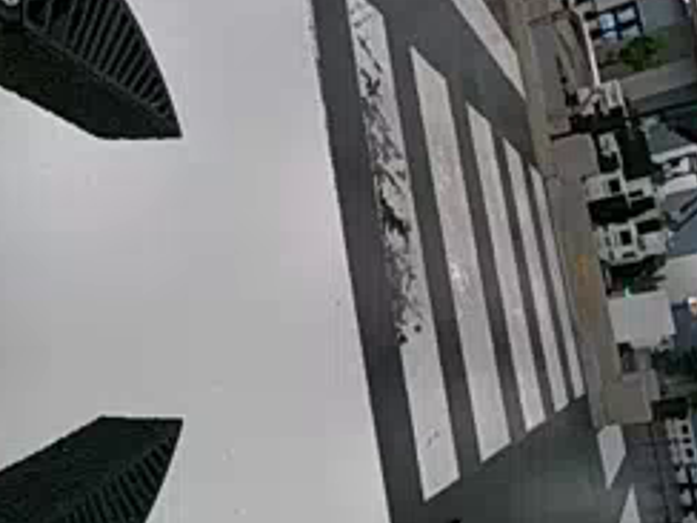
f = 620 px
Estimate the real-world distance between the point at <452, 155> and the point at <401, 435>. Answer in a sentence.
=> I'd say 6.3 feet.
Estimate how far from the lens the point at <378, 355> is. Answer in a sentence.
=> The depth is 7.6 feet.
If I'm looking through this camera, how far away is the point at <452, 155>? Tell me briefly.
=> Close to 12.1 feet.
